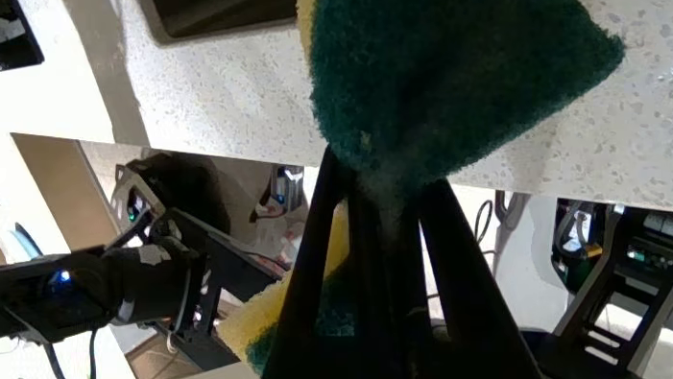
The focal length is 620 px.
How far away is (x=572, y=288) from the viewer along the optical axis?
1144 mm

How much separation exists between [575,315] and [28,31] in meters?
0.86

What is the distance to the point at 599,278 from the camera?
99.0 cm

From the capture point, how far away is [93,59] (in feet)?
2.06

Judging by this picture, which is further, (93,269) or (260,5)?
(93,269)

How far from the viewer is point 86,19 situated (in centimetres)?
59.6

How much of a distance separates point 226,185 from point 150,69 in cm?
197.8

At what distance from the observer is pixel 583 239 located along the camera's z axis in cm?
110.8

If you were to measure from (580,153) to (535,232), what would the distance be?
2.971ft

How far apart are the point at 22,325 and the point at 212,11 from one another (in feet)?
1.11

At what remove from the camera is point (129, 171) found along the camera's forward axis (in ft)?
8.52

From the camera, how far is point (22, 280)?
1.895ft

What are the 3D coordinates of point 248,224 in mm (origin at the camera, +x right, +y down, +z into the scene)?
(-348, 134, 2417)

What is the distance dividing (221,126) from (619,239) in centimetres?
77.8

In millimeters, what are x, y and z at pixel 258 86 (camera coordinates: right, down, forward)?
(-55, -73, 434)

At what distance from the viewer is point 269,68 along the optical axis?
41.4 centimetres

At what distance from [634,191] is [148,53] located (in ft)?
1.37

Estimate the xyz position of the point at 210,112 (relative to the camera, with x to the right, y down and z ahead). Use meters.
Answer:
(-0.103, -0.063, 0.503)

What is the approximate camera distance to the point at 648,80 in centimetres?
24.3
